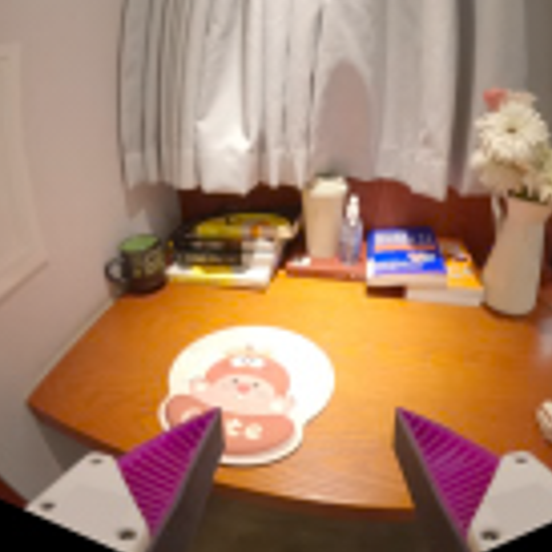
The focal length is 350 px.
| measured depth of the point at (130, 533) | 6.4 cm |
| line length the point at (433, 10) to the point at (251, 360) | 63.0 cm |
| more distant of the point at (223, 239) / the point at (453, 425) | the point at (223, 239) |
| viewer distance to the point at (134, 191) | 68.3 cm |
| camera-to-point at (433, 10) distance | 40.4 cm |
